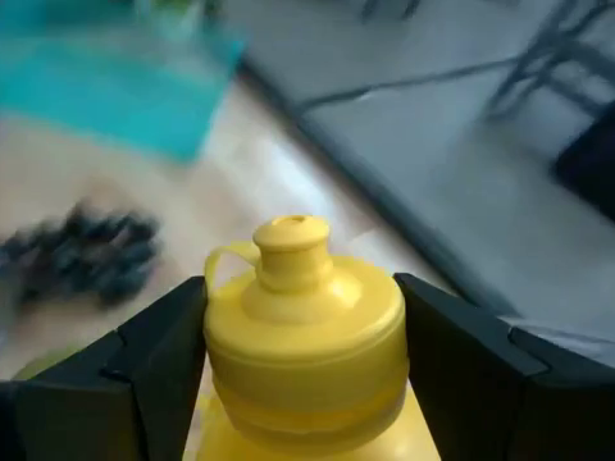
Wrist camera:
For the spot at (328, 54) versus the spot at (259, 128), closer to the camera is the spot at (259, 128).
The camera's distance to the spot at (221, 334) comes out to 83 millimeters.
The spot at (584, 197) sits 2396 millimeters from the camera.
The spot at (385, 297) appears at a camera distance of 87 millimeters.
